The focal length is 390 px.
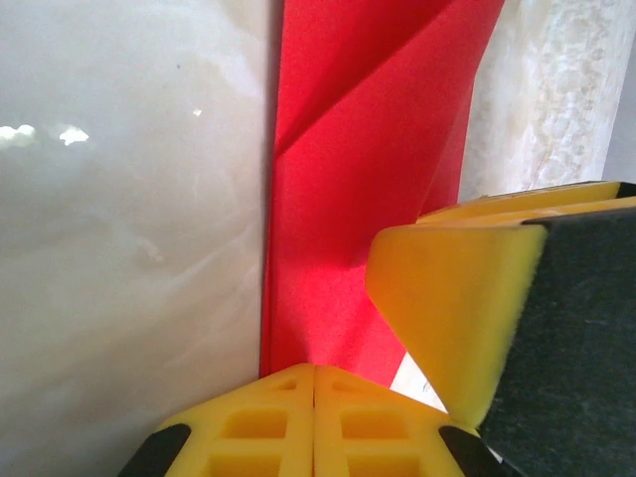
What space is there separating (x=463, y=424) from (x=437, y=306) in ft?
0.07

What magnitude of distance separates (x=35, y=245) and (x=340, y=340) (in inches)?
2.94

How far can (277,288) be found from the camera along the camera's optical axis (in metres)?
0.08

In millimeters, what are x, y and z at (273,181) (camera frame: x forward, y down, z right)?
(75, -12, -7)

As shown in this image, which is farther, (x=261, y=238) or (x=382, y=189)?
(x=382, y=189)

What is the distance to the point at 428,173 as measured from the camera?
0.398ft

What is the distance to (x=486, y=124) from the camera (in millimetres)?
151

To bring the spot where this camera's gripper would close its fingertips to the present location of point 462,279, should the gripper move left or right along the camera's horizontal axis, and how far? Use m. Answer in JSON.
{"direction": "right", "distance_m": 0.025}

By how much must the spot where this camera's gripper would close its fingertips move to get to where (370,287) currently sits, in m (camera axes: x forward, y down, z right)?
(0.005, -0.023, 0.014)

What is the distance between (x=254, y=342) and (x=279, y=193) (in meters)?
0.03

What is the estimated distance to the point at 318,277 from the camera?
9.1 centimetres

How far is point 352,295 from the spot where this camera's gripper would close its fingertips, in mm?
25

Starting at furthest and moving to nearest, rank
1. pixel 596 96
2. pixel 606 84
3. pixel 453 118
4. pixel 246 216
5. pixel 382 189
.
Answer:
1. pixel 606 84
2. pixel 596 96
3. pixel 453 118
4. pixel 382 189
5. pixel 246 216

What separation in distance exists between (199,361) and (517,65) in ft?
0.55

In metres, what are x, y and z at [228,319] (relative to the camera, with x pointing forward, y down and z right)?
(0.075, 0.015, -0.016)

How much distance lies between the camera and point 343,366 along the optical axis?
0.358 feet

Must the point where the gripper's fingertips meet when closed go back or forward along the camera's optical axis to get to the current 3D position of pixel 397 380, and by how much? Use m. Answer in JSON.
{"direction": "forward", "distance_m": 0.048}

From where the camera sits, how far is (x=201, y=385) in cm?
7.4

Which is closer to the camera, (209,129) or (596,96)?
(209,129)

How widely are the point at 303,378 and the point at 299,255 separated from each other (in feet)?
0.08

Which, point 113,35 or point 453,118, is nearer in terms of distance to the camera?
point 113,35

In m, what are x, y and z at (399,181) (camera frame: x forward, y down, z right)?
(0.109, -0.017, 0.025)

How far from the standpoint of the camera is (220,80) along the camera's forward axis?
0.205ft

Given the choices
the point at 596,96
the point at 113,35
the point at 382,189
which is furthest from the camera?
the point at 596,96

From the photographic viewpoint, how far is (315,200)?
0.277ft

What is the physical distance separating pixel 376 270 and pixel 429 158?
4.4 cm

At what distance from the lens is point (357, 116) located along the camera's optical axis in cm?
8.9
